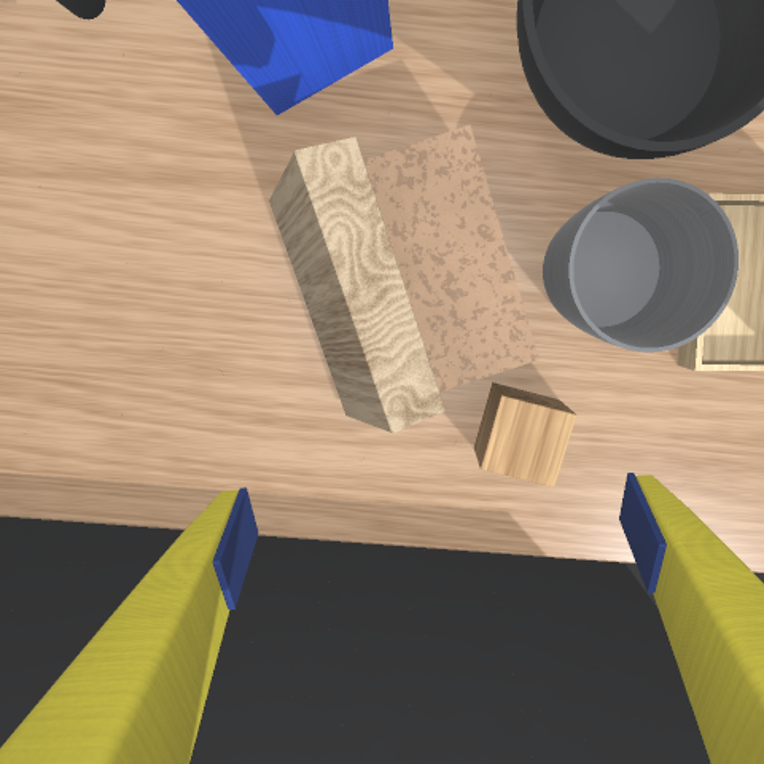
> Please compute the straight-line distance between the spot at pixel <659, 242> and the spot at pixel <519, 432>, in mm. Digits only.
145
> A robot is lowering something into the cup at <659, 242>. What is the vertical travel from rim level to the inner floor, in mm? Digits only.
82
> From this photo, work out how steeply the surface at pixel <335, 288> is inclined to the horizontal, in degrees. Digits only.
67
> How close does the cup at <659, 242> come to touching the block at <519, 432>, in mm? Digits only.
45
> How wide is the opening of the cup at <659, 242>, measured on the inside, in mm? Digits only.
79
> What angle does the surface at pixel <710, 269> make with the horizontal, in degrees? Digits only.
89
